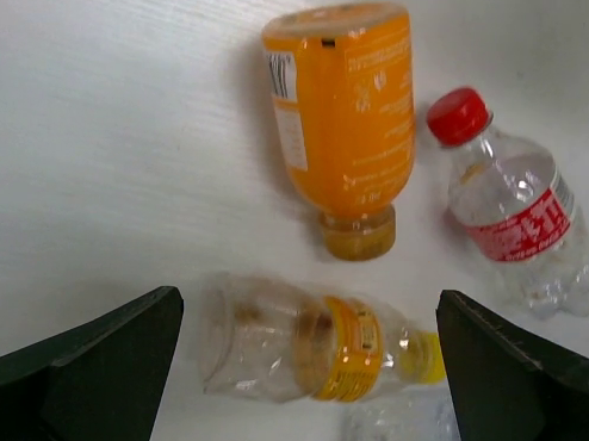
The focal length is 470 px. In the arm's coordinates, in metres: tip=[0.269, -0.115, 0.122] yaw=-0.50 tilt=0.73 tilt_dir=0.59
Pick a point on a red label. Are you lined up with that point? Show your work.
Red label: pixel (524, 223)
Going straight down, the gripper lands at: (234, 229)
Error right in the image ≈ 0.143 m
Error up in the image ≈ 0.003 m
Image right, in the arm's axes = (cos(yaw), sin(yaw)) = (cos(-0.50), sin(-0.50)) = (0.878, -0.479)
Image up, in the arm's axes = (-sin(yaw), cos(yaw)) = (0.479, 0.878)
Move = error right · image right + error up · image up = 0.143 · (0.878, -0.479) + 0.003 · (0.479, 0.878) = (0.127, -0.066) m
New position = tip + move = (0.269, -0.115) + (0.127, -0.066) = (0.396, -0.181) m
Distance to move = √(0.127² + (-0.066)²) = 0.143 m
Lined up (within 0.02 m)? 0.143 ≥ 0.02, so no
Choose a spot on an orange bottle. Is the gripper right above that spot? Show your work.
Orange bottle: pixel (345, 112)
Going straight down, the gripper lands at: (234, 229)
Error right in the image ≈ 0.033 m
Error up in the image ≈ 0.059 m
Image right, in the arm's axes = (cos(yaw), sin(yaw)) = (cos(-0.50), sin(-0.50)) = (0.878, -0.479)
Image up, in the arm's axes = (-sin(yaw), cos(yaw)) = (0.479, 0.878)
Move = error right · image right + error up · image up = 0.033 · (0.878, -0.479) + 0.059 · (0.479, 0.878) = (0.057, 0.036) m
New position = tip + move = (0.269, -0.115) + (0.057, 0.036) = (0.326, -0.079) m
Distance to move = √(0.057² + 0.036²) = 0.067 m
Lined up (within 0.02 m)? 0.067 ≥ 0.02, so no
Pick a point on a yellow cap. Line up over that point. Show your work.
Yellow cap: pixel (431, 359)
Going straight down, the gripper lands at: (234, 229)
Error right in the image ≈ 0.103 m
Error up in the image ≈ -0.078 m
Image right, in the arm's axes = (cos(yaw), sin(yaw)) = (cos(-0.50), sin(-0.50)) = (0.878, -0.479)
Image up, in the arm's axes = (-sin(yaw), cos(yaw)) = (0.479, 0.878)
Move = error right · image right + error up · image up = 0.103 · (0.878, -0.479) + (-0.078) · (0.479, 0.878) = (0.053, -0.118) m
New position = tip + move = (0.269, -0.115) + (0.053, -0.118) = (0.322, -0.233) m
Distance to move = √(0.053² + (-0.118)²) = 0.129 m
Already lined up (within 0.02 m)? 0.129 ≥ 0.02, so no
